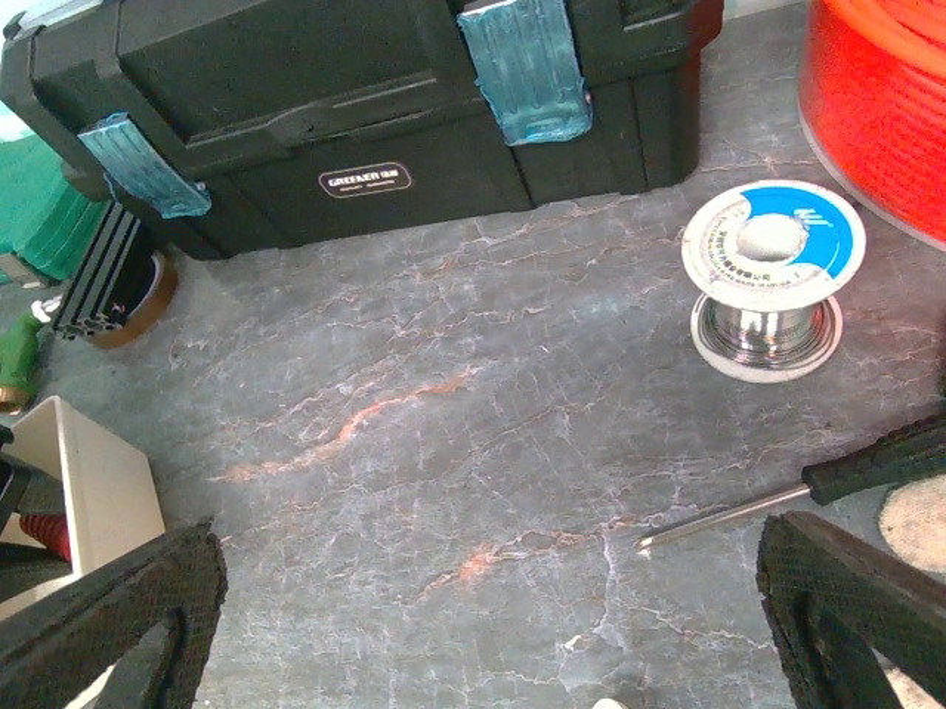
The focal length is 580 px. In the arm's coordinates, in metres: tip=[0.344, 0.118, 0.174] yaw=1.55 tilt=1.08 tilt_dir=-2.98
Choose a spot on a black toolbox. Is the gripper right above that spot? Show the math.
Black toolbox: at (330, 118)
Where the gripper would land: (615, 654)
Offset right in the image ≈ -0.101 m
Offset up in the image ≈ 0.242 m
Image right, in the arm's axes = (cos(yaw), sin(yaw)) = (cos(1.55), sin(1.55)) = (0.021, 1.000)
Image up, in the arm's axes = (-sin(yaw), cos(yaw)) = (-1.000, 0.021)
Move = offset right × image right + offset up × image up = -0.101 × (0.021, 1.000) + 0.242 × (-1.000, 0.021) = (-0.244, -0.096) m
Target = tip + move = (0.344, 0.118) + (-0.244, -0.096) = (0.100, 0.022) m
Length of the move = √((-0.244)² + (-0.096)²) = 0.262 m
Lined up (within 0.02 m)? 0.262 ≥ 0.02, so no
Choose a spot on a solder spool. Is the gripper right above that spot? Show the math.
Solder spool: at (773, 247)
Where the gripper would land: (615, 654)
Offset right in the image ≈ 0.087 m
Offset up in the image ≈ 0.132 m
Image right, in the arm's axes = (cos(yaw), sin(yaw)) = (cos(1.55), sin(1.55)) = (0.021, 1.000)
Image up, in the arm's axes = (-sin(yaw), cos(yaw)) = (-1.000, 0.021)
Move = offset right × image right + offset up × image up = 0.087 × (0.021, 1.000) + 0.132 × (-1.000, 0.021) = (-0.130, 0.090) m
Target = tip + move = (0.344, 0.118) + (-0.130, 0.090) = (0.214, 0.208) m
Length of the move = √((-0.130)² + 0.090²) = 0.158 m
Lined up (within 0.02 m)? 0.158 ≥ 0.02, so no
